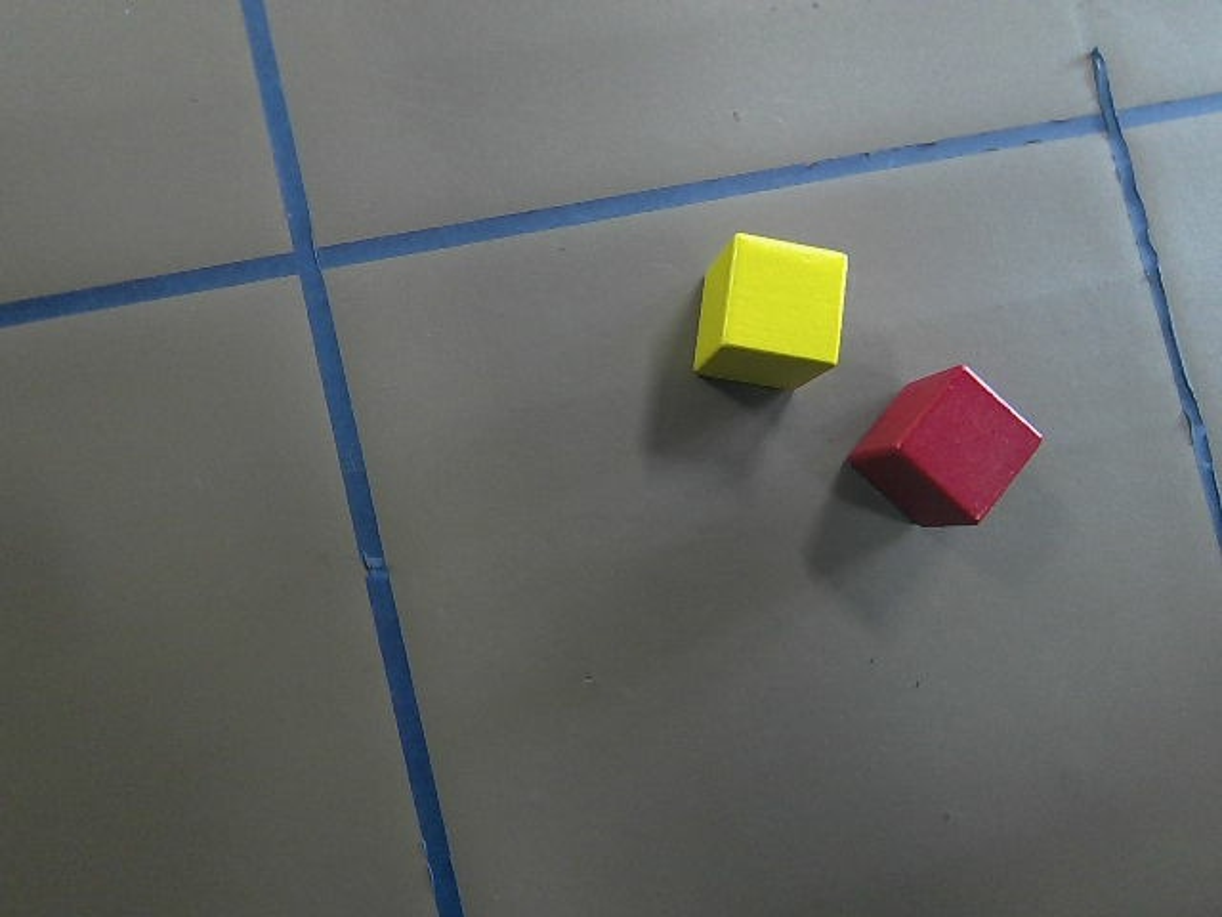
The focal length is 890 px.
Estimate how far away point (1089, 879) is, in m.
0.408
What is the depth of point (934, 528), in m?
0.414
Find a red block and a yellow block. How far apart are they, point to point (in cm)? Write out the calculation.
Red block: at (948, 444), depth ≈ 36.6 cm
Yellow block: at (774, 295), depth ≈ 36.2 cm
Gap in the image plane ≈ 9.4 cm
Depth gap = 36.6 - 36.2 = 0.4 cm
Distance = √(gap in the image plane² + depth gap²) = √(9.4² + 0.4²) = 9.4 cm
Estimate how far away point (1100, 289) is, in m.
0.440
